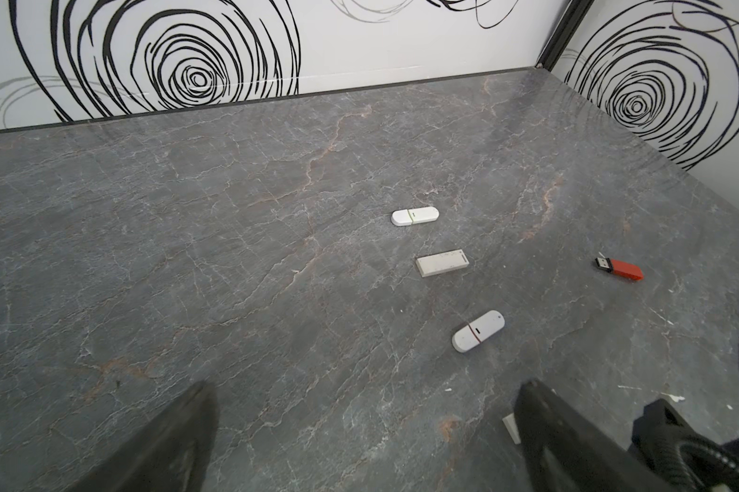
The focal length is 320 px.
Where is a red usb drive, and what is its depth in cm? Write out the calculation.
Position in the image: (618, 267)
Edges: (595, 261), (643, 275)
Apparent size = √((643 − 595)² + (275 − 261)²) = 50 px
Physical size ≈ 5.9 cm
Distance from the camera = focal length × physical size ÷ apparent size = 320 × 5.9 ÷ 50 = 37.8 cm
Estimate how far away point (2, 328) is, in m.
0.234
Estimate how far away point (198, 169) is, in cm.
36.0
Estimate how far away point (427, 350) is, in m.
0.282
